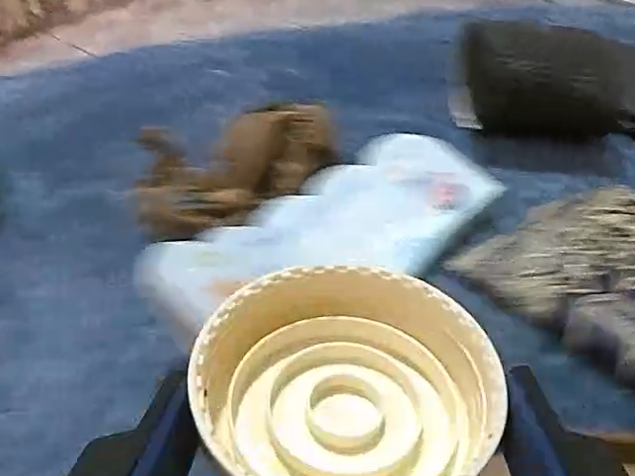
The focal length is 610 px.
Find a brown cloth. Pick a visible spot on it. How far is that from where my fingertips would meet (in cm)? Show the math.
Where the fingertips would meet: at (345, 389), depth ≈ 13.1 cm
Brown cloth: at (238, 165), depth ≈ 23.8 cm
Forward = object depth - fingertip depth = 23.8 - 13.1 = 10.7 cm
Right of the fingertips ≈ -4.2 cm
Down from the fingertips ≈ -6.0 cm
Total distance = √(forward² + right² + down²) = √(10.7² + (-4.2)² + (-6.0)²) = 13.0 cm
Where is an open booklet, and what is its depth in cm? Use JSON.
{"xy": [346, 215], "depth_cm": 23.7}
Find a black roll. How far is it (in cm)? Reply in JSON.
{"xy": [532, 76], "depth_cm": 27.3}
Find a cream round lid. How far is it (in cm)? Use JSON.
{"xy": [346, 403], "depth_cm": 11.9}
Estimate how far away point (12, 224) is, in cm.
25.1
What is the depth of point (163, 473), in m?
0.086
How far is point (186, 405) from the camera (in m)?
0.100
